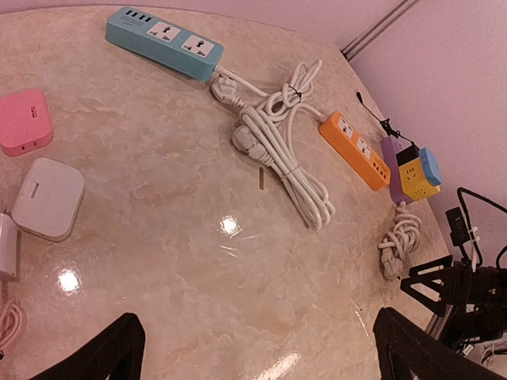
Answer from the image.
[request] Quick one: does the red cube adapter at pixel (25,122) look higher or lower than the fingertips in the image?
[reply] Higher.
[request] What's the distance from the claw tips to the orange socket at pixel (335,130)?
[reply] Approximately 396 mm.
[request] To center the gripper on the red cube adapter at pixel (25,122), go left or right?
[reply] Left.
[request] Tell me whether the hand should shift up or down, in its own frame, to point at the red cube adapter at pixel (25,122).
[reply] Up.
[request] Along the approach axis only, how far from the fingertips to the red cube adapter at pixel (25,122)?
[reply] Approximately 142 mm.
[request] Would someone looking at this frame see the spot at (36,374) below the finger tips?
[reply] Yes.
